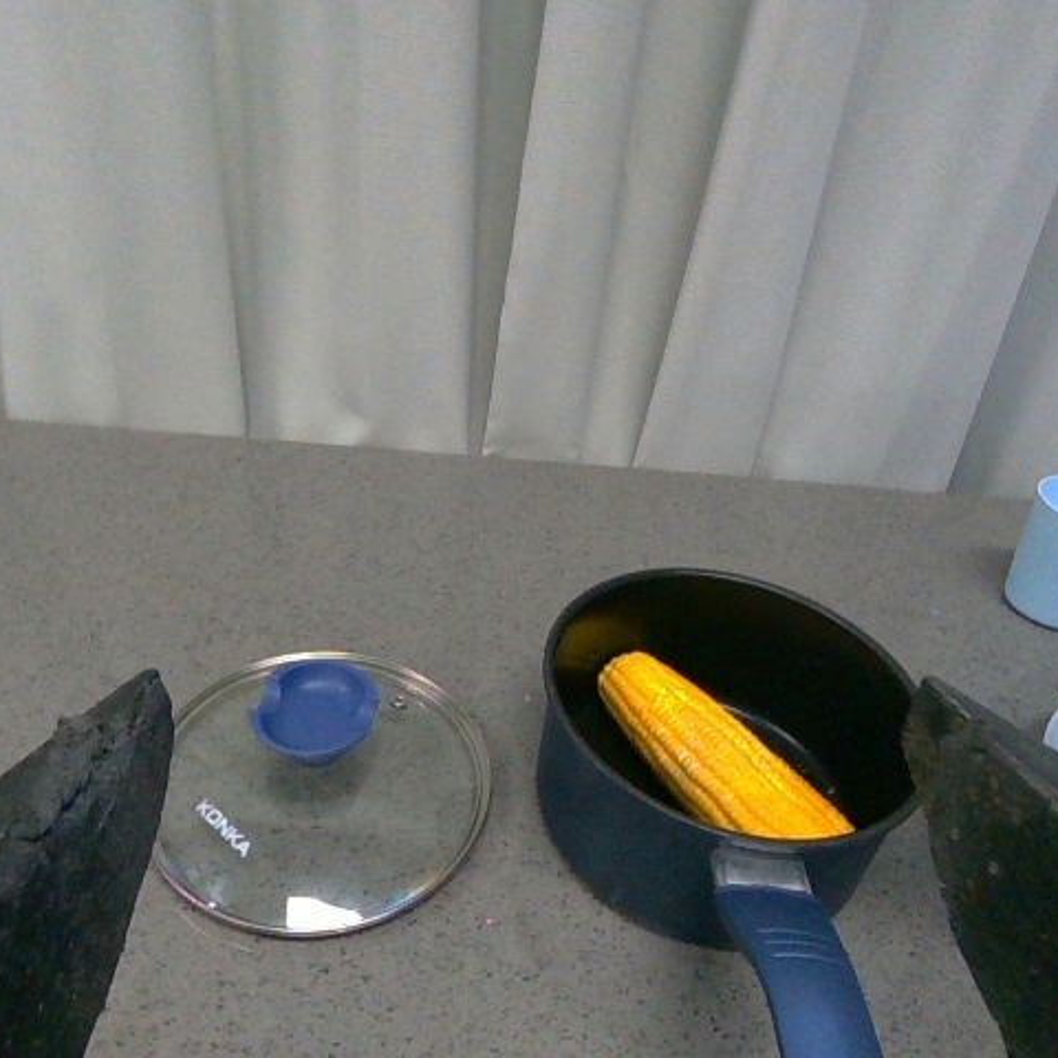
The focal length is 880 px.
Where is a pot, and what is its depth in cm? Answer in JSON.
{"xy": [812, 684], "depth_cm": 44.8}
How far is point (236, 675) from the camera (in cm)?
48.9
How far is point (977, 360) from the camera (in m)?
0.67
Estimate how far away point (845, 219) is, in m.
0.62
